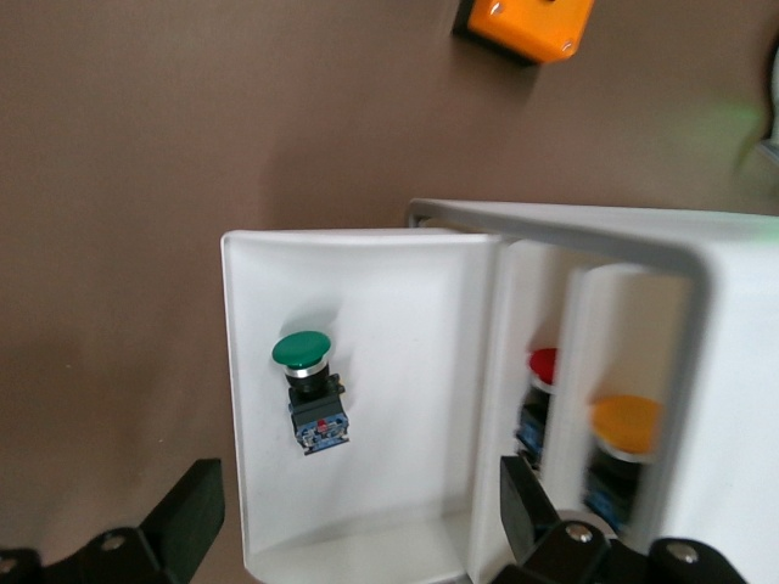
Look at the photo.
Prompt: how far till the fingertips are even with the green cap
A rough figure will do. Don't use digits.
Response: One hundred forty-two millimetres

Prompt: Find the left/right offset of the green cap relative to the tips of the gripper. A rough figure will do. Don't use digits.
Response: Forty-six millimetres left

